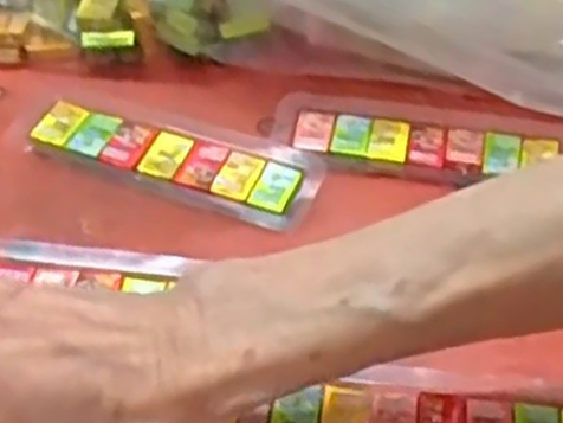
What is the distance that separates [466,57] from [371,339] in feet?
0.64

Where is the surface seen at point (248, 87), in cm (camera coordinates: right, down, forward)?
(-1.5, -5.8, 45.4)

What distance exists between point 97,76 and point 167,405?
0.23m

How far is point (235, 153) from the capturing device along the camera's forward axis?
41.6 centimetres

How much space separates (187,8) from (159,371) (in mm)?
236

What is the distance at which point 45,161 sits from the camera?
0.42 m

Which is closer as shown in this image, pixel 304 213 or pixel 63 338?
pixel 63 338

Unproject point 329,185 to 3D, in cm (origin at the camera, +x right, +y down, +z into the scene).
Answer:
(2.1, -1.1, 41.3)

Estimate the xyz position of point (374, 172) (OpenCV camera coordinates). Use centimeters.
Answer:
(4.1, -1.7, 41.4)

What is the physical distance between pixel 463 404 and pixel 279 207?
0.12 metres

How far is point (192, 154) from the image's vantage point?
41.9cm

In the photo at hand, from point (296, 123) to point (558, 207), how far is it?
0.614 feet

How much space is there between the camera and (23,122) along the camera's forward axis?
0.44m

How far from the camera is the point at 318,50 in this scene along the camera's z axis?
1.480 ft

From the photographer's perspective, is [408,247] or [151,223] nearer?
[408,247]

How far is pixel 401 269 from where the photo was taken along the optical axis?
274 mm

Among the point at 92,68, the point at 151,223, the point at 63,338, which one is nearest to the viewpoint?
the point at 63,338

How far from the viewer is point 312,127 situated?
1.412 ft

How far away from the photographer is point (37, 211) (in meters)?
0.40

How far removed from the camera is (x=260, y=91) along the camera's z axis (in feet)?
1.48

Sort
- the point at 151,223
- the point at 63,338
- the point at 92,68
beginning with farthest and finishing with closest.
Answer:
1. the point at 92,68
2. the point at 151,223
3. the point at 63,338

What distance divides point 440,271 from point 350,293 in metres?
0.03
